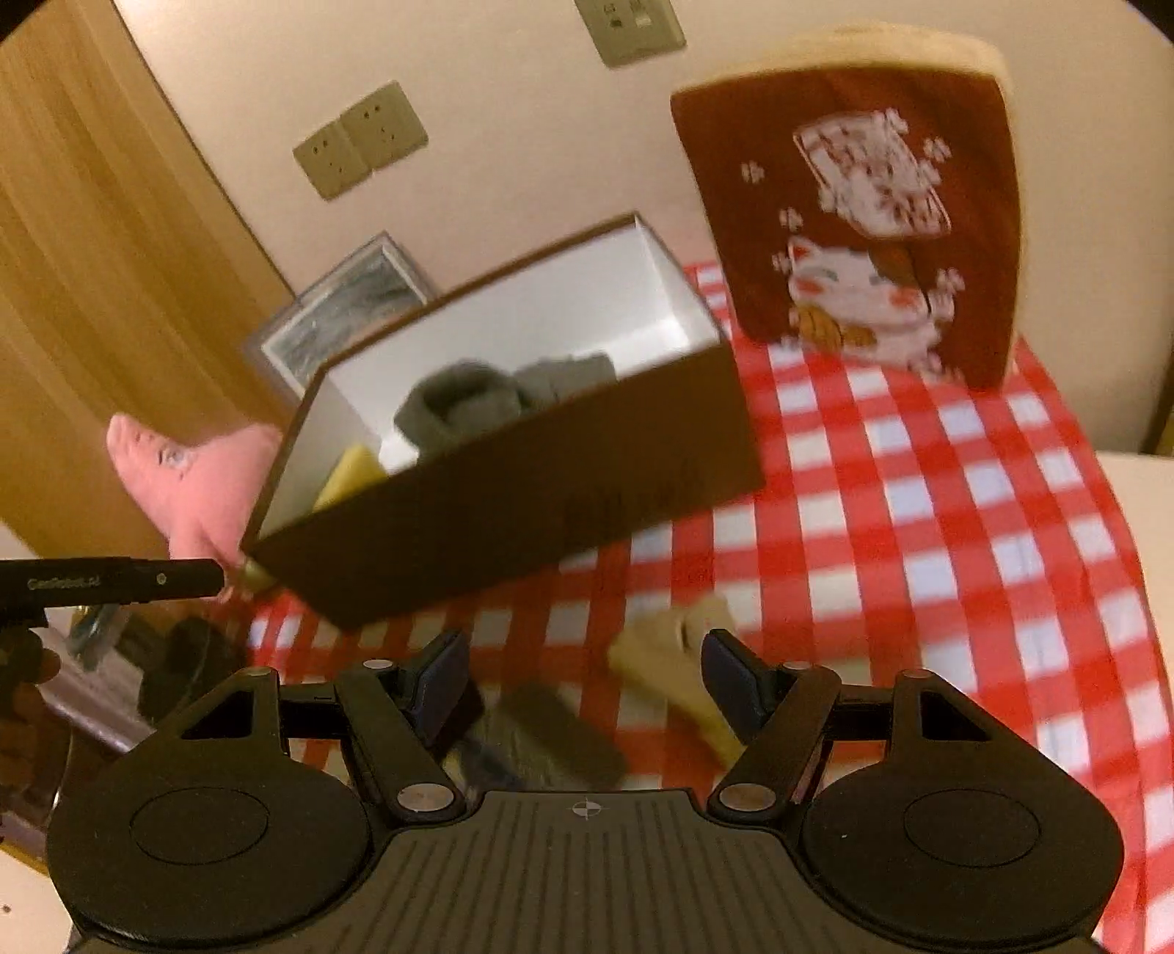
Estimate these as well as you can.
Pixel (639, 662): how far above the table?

It's 0.7 inches up.

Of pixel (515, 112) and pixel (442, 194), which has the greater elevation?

It's pixel (515, 112).

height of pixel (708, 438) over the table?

It's 2.3 inches up.

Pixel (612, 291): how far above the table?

It's 2.0 inches up.

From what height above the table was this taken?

The camera is at 10.7 inches.

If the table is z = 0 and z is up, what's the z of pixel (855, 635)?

It's 0.0 inches up.

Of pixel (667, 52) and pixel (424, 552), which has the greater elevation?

Pixel (667, 52) is higher.

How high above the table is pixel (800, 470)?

Its height is 0.0 inches.

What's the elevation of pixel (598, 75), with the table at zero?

It's 9.3 inches up.

